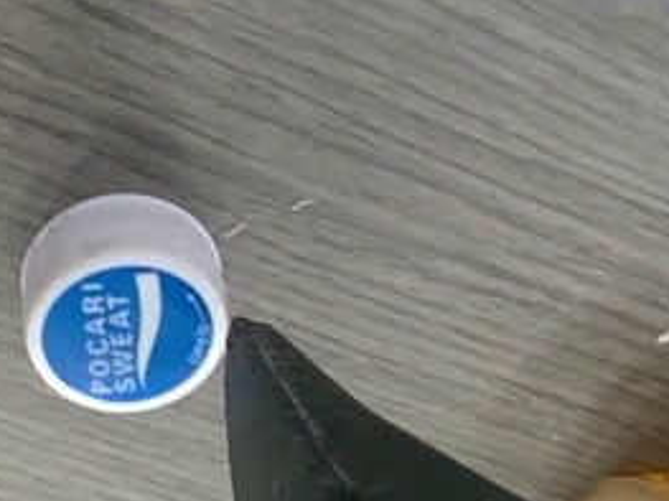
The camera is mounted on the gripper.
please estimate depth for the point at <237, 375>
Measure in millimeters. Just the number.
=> 137
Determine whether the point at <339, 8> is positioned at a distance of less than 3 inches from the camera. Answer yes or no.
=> no
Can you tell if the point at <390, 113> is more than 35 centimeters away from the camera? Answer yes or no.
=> no
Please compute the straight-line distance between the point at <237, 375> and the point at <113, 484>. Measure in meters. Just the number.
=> 0.065
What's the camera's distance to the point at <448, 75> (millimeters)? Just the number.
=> 162
